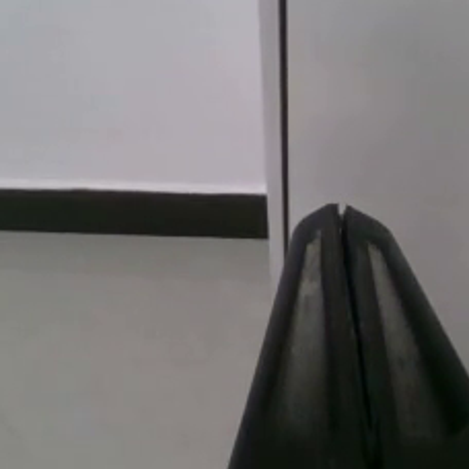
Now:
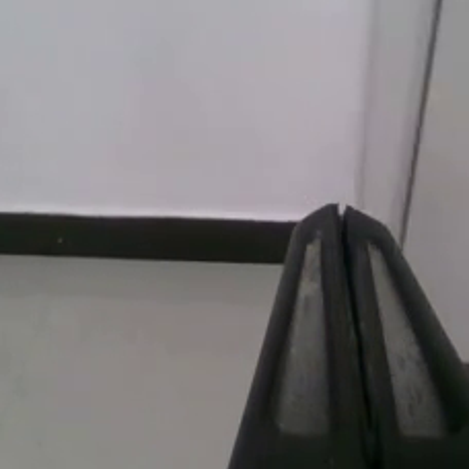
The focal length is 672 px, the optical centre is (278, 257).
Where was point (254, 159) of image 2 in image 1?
[163, 129]
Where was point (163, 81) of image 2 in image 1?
[47, 43]
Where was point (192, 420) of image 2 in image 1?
[95, 421]
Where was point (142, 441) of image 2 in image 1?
[40, 444]
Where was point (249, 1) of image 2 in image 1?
out of view
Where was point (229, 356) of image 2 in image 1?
[141, 348]
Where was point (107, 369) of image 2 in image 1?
[8, 362]
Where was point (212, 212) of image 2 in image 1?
[126, 186]
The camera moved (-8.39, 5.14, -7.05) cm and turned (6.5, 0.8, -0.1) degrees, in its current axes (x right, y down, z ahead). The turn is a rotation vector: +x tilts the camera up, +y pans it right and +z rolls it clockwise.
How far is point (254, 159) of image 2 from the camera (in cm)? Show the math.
Match in image 1: (163, 129)
Lens distortion: small
With the camera's turn undone = (163, 129) rotated by (-6.5, -0.8, 0.1) degrees = (155, 206)
Parallax in x = 155 - 254 = -99 px
Pixels from centre = 155 - 278 = -123 px
Depth = (focal length · move right - pixels from centre · move ahead) / parallax = (672 · (-8.39) - (-123) · (-7.05)) / (-99) = (-5638.08 - 867.15) / (-99) = -6505.23 / (-99) = 65.7 cm
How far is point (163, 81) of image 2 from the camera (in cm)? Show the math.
Match in image 1: (47, 43)
Lens distortion: small
With the camera's turn undone = (47, 43) rotated by (-6.5, -0.8, 0.1) degrees = (44, 123)
Parallax in x = 44 - 163 = -119 px
Pixels from centre = 44 - 278 = -234 px
Depth = (focal length · move right - pixels from centre · move ahead) / parallax = (672 · (-8.39) - (-234) · (-7.05)) / (-119) = (-5638.08 - 1649.7) / (-119) = -7287.78 / (-119) = 61.2 cm
